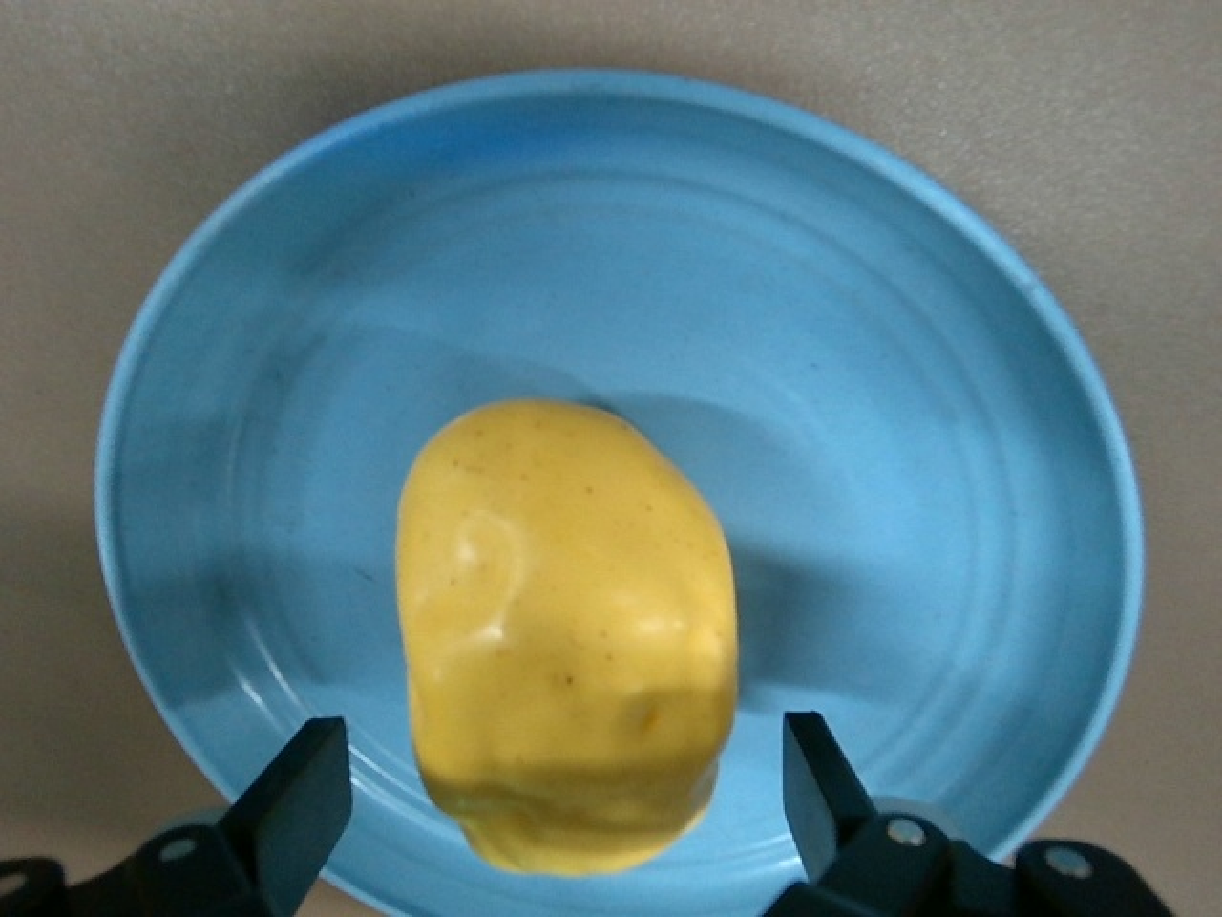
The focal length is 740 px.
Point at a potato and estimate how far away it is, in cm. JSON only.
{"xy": [568, 631], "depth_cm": 11.8}
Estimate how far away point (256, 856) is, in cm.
11.2
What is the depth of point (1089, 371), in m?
0.120
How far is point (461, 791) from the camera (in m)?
0.128
